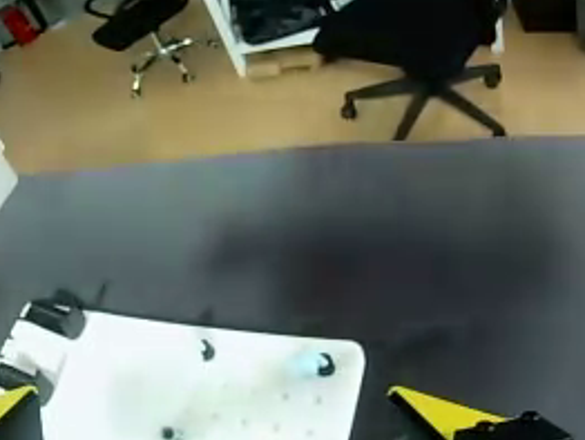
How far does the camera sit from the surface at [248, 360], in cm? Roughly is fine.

28 cm

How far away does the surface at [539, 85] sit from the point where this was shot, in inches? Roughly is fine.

59 in

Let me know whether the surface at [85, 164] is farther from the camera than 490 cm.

no

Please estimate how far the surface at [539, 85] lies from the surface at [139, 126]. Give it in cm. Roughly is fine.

170 cm

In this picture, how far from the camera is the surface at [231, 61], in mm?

2226 mm

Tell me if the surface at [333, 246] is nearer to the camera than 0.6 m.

yes

